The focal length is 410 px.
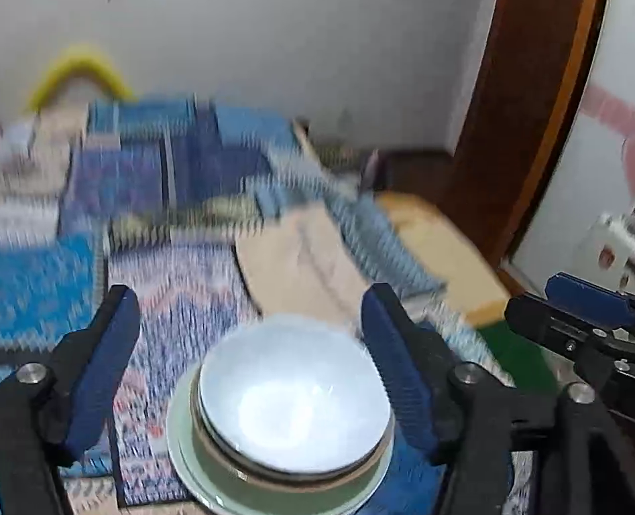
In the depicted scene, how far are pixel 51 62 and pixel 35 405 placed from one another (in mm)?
1658

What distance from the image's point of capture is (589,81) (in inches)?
43.07

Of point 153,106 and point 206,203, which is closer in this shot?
point 206,203

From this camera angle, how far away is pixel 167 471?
297mm

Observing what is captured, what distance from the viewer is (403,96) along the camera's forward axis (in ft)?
6.950

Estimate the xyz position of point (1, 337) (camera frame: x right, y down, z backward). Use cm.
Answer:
(-32.2, 10.2, -33.5)

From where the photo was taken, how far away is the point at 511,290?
1.523 meters

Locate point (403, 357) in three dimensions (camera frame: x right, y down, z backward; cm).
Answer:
(2.2, 2.5, -10.0)

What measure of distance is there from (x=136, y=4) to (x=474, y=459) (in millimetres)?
1667

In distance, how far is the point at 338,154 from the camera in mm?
1728

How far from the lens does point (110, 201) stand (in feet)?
2.161

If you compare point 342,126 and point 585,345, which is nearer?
point 585,345

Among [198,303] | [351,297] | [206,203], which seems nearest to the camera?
[198,303]

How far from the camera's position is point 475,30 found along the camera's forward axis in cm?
204.4

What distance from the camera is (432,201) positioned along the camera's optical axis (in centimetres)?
212.7

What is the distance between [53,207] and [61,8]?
1.072 metres

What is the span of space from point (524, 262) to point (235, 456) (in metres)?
1.506

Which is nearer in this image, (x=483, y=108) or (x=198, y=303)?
(x=198, y=303)

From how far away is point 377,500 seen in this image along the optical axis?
308 millimetres

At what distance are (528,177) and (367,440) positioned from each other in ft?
4.512

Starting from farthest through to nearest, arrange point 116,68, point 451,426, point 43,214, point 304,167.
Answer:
point 116,68 → point 304,167 → point 43,214 → point 451,426

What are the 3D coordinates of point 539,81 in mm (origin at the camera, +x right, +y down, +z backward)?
(1200, -843, -1789)

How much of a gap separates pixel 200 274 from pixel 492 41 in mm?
2262
